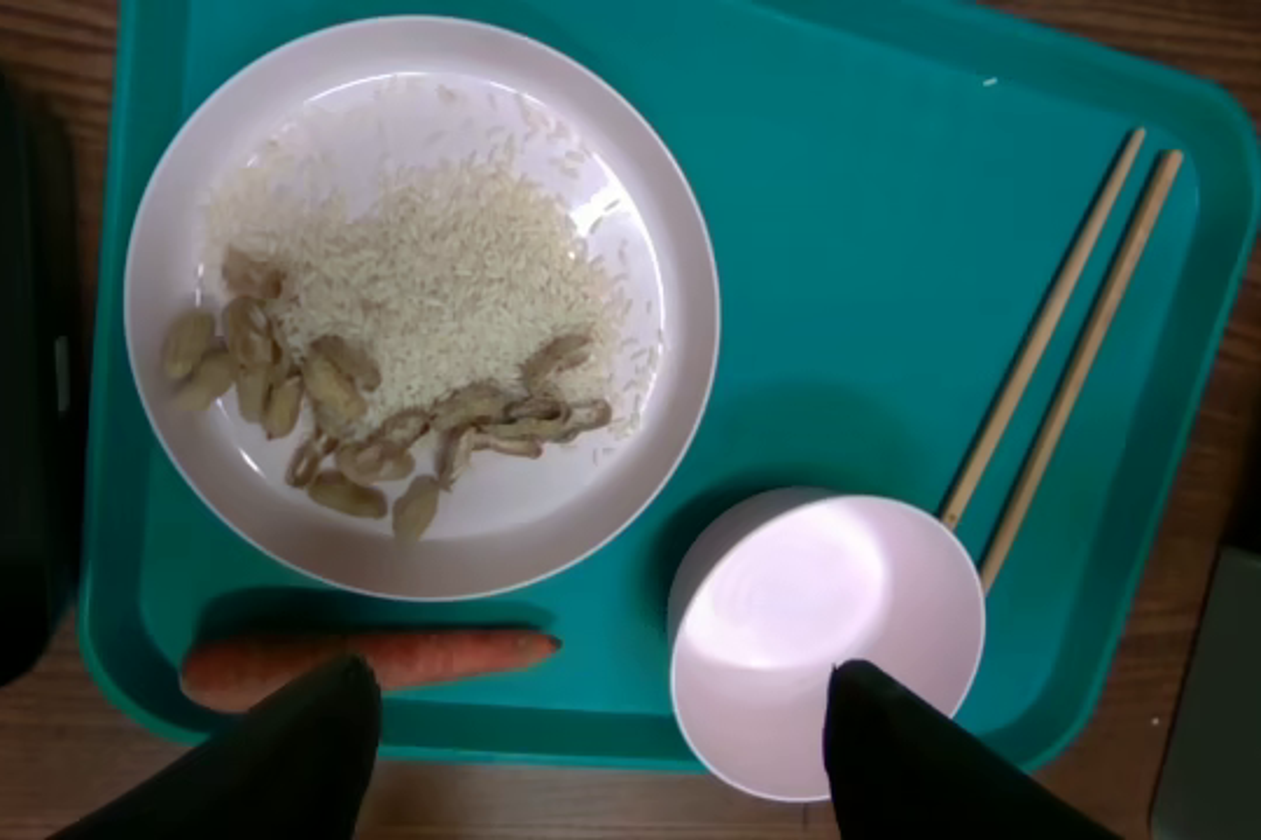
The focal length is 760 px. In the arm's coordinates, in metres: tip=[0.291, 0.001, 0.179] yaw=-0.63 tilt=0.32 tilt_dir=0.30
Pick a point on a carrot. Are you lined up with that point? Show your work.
Carrot: at (237, 668)
Where the gripper would land: (504, 422)
Gap right in the picture ≈ -0.091 m
Gap up in the picture ≈ -0.081 m
Picture right, in the arm's axes = (cos(yaw), sin(yaw)) = (cos(-0.63), sin(-0.63)) = (0.808, -0.589)
Picture up, in the arm's axes = (-sin(yaw), cos(yaw)) = (0.589, 0.808)
Move = gap right × picture right + gap up × picture up = -0.091 × (0.808, -0.589) + (-0.081) × (0.589, 0.808) = (-0.121, -0.012) m
New position = tip + move = (0.291, 0.001) + (-0.121, -0.012) = (0.170, -0.011) m
Distance to move = √((-0.121)² + (-0.012)²) = 0.122 m
Lined up (within 0.02 m)? 0.122 ≥ 0.02, so no
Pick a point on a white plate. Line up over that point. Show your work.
White plate: at (398, 92)
Where the gripper would land: (504, 422)
Gap right in the picture ≈ -0.031 m
Gap up in the picture ≈ 0.105 m
Picture right, in the arm's axes = (cos(yaw), sin(yaw)) = (cos(-0.63), sin(-0.63)) = (0.808, -0.589)
Picture up, in the arm's axes = (-sin(yaw), cos(yaw)) = (0.589, 0.808)
Move = gap right × picture right + gap up × picture up = -0.031 × (0.808, -0.589) + 0.105 × (0.589, 0.808) = (0.037, 0.103) m
New position = tip + move = (0.291, 0.001) + (0.037, 0.103) = (0.328, 0.104) m
Distance to move = √(0.037² + 0.103²) = 0.109 m
Already lined up (within 0.02 m)? 0.109 ≥ 0.02, so no
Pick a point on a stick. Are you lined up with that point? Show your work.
Stick: at (1166, 173)
Where the gripper would land: (504, 422)
Gap right in the picture ≈ 0.265 m
Gap up in the picture ≈ 0.092 m
Picture right, in the arm's axes = (cos(yaw), sin(yaw)) = (cos(-0.63), sin(-0.63)) = (0.808, -0.589)
Picture up, in the arm's axes = (-sin(yaw), cos(yaw)) = (0.589, 0.808)
Move = gap right × picture right + gap up × picture up = 0.265 × (0.808, -0.589) + 0.092 × (0.589, 0.808) = (0.268, -0.082) m
New position = tip + move = (0.291, 0.001) + (0.268, -0.082) = (0.559, -0.081) m
Distance to move = √(0.268² + (-0.082)²) = 0.280 m
Lined up (within 0.02 m)? 0.280 ≥ 0.02, so no
